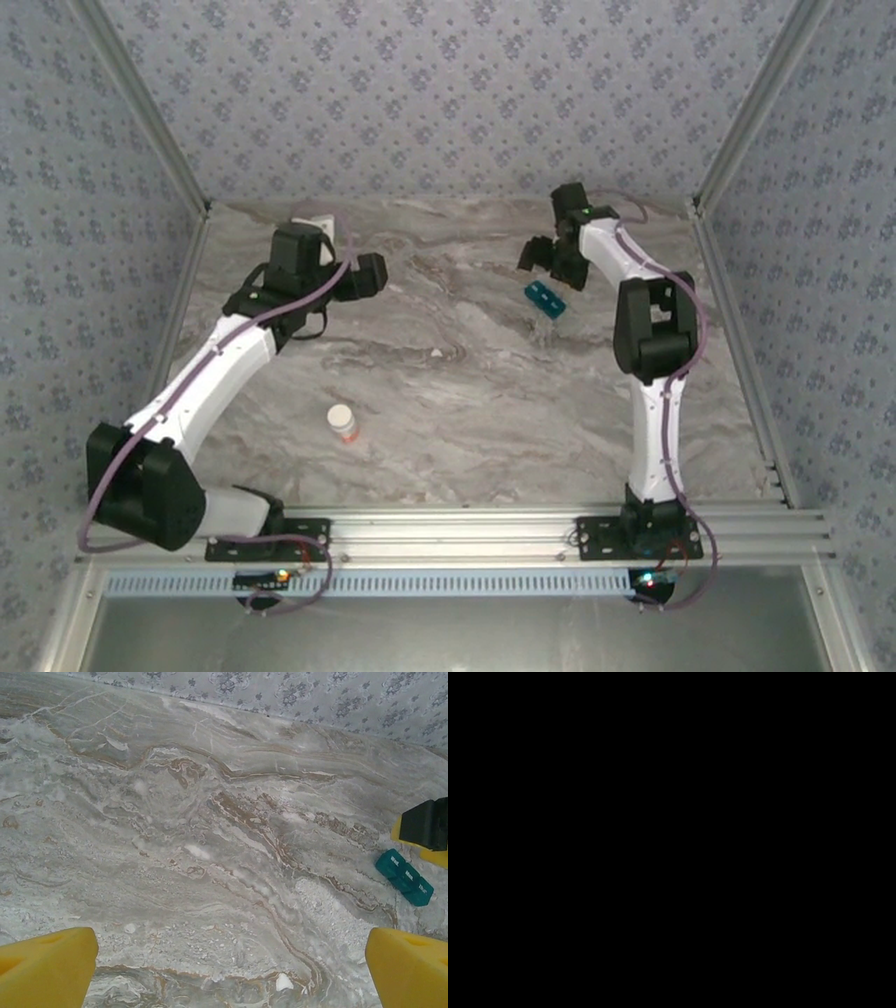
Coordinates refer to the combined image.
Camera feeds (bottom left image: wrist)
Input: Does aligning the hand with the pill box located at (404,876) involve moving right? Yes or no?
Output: yes
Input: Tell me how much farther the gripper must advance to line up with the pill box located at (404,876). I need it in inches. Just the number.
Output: 10.7
